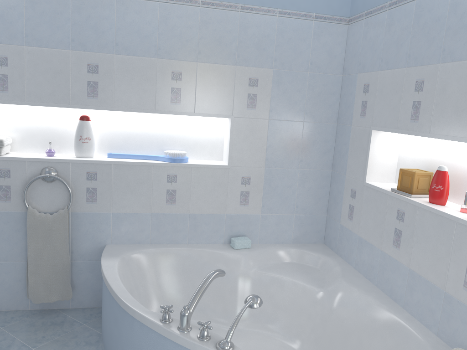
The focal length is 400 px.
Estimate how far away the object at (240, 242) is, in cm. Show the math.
Endpoints: (230, 243), (251, 242)
Real size ~ 14.7 cm
Size in the image = sqrt((251 - 230)**2 + (243 - 242)**2) = 21 px
Depth = focal length * real size / size in the image = 400 * 14.7 / 21 = 280.0 cm
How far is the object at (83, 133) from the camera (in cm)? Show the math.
Endpoints: (84, 115), (84, 157)
Real size ~ 27.5 cm
Size in the image = 157 - 115 = 42 px
Depth = focal length * real size / size in the image = 400 * 27.5 / 42 = 261.9 cm
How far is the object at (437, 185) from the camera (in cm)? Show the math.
Endpoints: (443, 165), (436, 204)
Real size ~ 19.0 cm
Size in the image = sqrt((443 - 436)**2 + (204 - 165)**2) = 40 px
Depth = focal length * real size / size in the image = 400 * 19.0 / 40 = 190.0 cm
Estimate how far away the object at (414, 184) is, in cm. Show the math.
Endpoints: (391, 189), (429, 189)
Real size ~ 20.4 cm
Size in the image = 429 - 391 = 38 px
Depth = focal length * real size / size in the image = 400 * 20.4 / 38 = 214.7 cm
